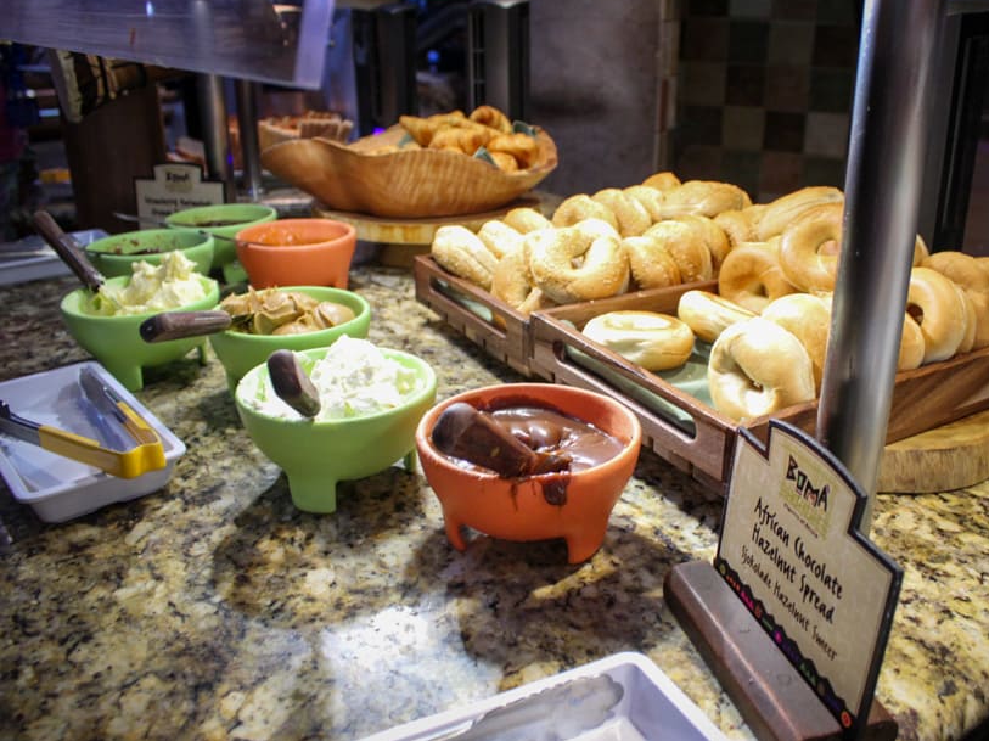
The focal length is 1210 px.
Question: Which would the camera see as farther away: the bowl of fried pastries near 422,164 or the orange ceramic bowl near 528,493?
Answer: the bowl of fried pastries

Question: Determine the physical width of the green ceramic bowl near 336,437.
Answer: 0.142 m

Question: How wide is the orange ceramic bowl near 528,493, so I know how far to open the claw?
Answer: 0.153 m

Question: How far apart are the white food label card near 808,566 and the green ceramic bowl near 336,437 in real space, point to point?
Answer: 0.394 m

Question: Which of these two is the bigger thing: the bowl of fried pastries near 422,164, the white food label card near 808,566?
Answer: the bowl of fried pastries

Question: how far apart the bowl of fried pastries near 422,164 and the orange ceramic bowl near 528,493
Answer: 0.827 m

